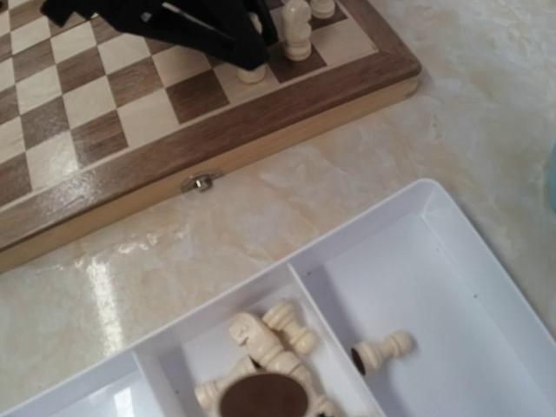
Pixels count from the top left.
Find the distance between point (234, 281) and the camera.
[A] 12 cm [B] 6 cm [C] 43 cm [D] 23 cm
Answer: [D]
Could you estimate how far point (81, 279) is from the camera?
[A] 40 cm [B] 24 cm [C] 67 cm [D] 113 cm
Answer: [B]
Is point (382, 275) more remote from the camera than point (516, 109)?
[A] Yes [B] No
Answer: [B]
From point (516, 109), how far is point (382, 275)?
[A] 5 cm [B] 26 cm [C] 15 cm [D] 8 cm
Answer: [C]
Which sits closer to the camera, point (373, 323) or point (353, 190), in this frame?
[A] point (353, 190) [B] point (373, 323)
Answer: [B]
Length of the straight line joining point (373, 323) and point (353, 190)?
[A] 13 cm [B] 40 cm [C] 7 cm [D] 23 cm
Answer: [C]
